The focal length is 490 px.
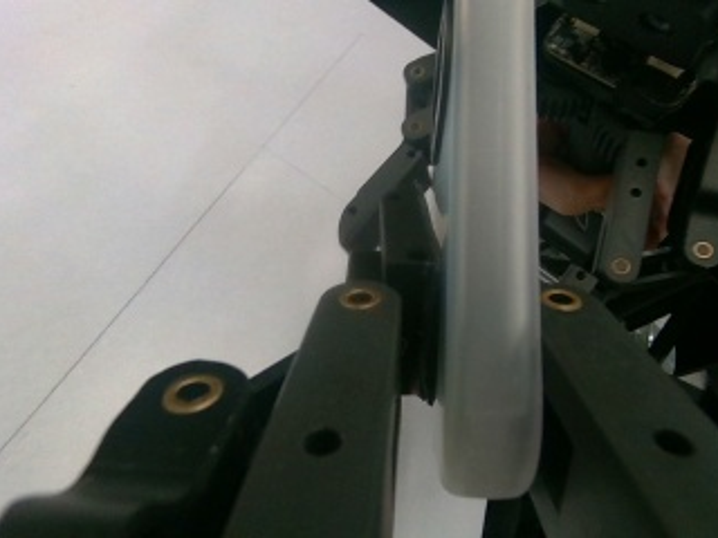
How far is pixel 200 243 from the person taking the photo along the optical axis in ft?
0.822

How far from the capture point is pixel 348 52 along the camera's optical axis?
1.310 feet

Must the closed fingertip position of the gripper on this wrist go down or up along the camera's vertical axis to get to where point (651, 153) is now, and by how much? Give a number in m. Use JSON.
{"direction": "up", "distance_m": 0.031}

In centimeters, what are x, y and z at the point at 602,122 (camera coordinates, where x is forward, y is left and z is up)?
(15.6, -8.1, 4.9)

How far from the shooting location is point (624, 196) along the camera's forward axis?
0.466 feet

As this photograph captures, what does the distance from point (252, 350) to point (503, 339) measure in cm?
18.4

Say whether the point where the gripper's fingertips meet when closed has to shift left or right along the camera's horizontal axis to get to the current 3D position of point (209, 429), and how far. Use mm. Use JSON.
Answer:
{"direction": "left", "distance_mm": 31}

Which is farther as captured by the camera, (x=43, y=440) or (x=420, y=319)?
(x=43, y=440)

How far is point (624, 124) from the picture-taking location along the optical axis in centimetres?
15.2

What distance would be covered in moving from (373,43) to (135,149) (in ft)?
0.809

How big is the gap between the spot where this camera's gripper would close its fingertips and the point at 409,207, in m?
0.013

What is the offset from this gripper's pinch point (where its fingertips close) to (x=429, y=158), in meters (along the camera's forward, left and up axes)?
(0.057, -0.010, 0.033)

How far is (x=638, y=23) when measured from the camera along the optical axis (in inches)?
5.52

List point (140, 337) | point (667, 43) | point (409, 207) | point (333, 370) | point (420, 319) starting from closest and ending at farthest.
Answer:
point (333, 370)
point (420, 319)
point (409, 207)
point (667, 43)
point (140, 337)

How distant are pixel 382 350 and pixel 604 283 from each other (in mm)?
97

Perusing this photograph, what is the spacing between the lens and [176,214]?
252 millimetres

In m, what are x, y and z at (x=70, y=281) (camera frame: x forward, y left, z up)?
(0.214, 0.120, -0.005)

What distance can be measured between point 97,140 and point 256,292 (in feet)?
0.360

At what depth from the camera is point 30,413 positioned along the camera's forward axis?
0.185m

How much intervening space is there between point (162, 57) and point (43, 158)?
10.4 centimetres

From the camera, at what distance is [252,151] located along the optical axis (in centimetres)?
29.7

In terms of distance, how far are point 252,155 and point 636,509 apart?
0.918 ft

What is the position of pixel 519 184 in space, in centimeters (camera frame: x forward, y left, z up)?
(7.1, -2.4, 1.3)

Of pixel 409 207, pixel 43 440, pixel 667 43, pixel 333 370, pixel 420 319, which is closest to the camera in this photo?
pixel 333 370

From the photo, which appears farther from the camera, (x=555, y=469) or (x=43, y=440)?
(x=43, y=440)

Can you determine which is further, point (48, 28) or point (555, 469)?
point (48, 28)

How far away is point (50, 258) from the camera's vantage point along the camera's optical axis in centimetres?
21.5
